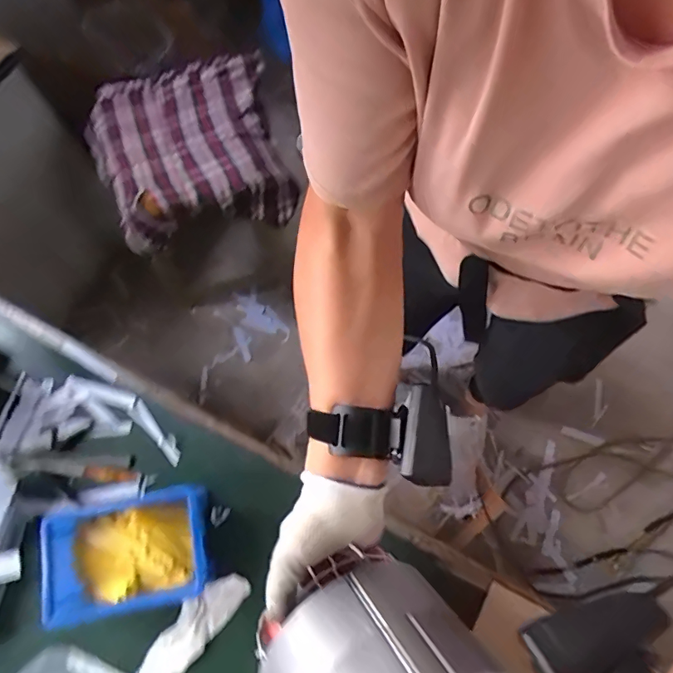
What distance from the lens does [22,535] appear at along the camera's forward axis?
480 mm

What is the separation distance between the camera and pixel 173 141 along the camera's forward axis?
1.01 meters

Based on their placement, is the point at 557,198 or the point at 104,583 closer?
the point at 557,198

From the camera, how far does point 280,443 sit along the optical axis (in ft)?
3.35

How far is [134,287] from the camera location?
5.182 ft

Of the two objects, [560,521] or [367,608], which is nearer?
[367,608]

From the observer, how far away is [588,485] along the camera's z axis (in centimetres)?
125.6

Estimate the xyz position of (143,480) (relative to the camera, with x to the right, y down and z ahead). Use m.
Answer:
(-0.206, 0.154, 0.504)

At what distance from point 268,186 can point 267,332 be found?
507 mm

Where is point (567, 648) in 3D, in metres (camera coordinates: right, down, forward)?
(0.116, 0.158, 0.239)

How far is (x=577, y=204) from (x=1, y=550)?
58.1 centimetres

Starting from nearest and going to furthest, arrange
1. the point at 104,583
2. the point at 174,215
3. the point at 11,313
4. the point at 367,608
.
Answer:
the point at 367,608
the point at 104,583
the point at 11,313
the point at 174,215

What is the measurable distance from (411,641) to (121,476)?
1.134 ft

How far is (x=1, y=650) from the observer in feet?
1.50

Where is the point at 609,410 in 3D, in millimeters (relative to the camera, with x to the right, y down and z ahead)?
(766, 209, 1325)

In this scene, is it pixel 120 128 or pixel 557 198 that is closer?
pixel 557 198

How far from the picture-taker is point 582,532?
1.22 m

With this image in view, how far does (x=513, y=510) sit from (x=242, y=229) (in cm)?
107.5

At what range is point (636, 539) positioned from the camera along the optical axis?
1.21m

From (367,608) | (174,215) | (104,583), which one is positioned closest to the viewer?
(367,608)

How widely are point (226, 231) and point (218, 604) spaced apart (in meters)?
1.10

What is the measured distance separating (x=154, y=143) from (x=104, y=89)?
238mm

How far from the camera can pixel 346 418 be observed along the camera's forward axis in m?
0.33
